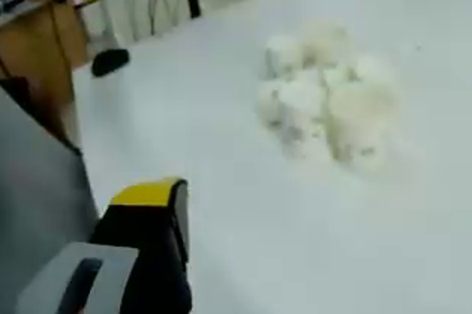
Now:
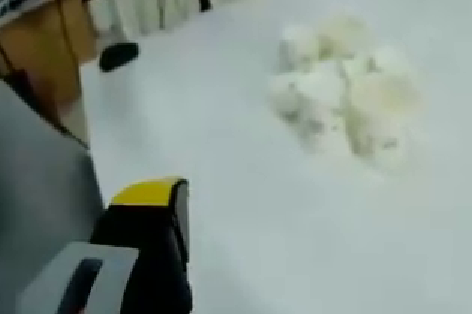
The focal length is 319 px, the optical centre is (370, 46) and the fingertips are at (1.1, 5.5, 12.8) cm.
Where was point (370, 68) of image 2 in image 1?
[351, 77]
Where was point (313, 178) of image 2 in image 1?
[301, 184]
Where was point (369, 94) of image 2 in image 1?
[349, 103]
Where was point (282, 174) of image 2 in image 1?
[266, 179]
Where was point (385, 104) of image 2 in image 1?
[364, 112]
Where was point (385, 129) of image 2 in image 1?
[365, 137]
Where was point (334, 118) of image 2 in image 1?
[315, 126]
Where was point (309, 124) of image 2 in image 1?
[290, 132]
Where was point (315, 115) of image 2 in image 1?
[296, 123]
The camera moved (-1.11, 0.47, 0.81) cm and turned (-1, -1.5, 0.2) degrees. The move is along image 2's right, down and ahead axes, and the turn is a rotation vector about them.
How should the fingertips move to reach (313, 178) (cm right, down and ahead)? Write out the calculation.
Same point in image 1: (301, 184)
Lens distortion: too large to triangulate
Depth ≈ 31.6 cm
Right of the camera ≈ -6.0 cm
Down from the camera ≈ 14.1 cm
From the fingertips = (right, down, depth) - fingertips = (-6.0, 14.1, 31.6) - (1.1, 5.5, 12.8) = (-7.1, 8.6, 18.8) cm
Would the fingertips close on that exact spot? no
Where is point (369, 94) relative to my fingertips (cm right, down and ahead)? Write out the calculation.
Same point in image 1: (349, 103)
Lens distortion: small
With the camera's turn undone = (349, 103) rotated by (1, 1.5, -0.2) degrees = (358, 97)
Shift in x = 358 - 369 = -11 px
Pixels from centre = 358 - 370 = -12 px
Depth = (focal length · move right - pixels from centre · move ahead) / shift = (319 · (-1.11) - (-12) · 0.81) / (-11) = (-354.09 - (-9.72)) / (-11) = -344.37 / (-11) = 31.3 cm
Right of the camera = (x - centre x) · depth / focal length = (369 - 370) · 31.3 / 319 = -0.1 cm
Down from the camera = (y - centre y) · depth / focal length = (94 - 46) · 31.3 / 319 = 4.7 cm
From the fingertips = (right, down, depth) - fingertips = (-0.1, 4.7, 31.3) - (1.1, 5.5, 12.8) = (-1.2, -0.8, 18.5) cm
Would the fingertips close on that exact spot? no
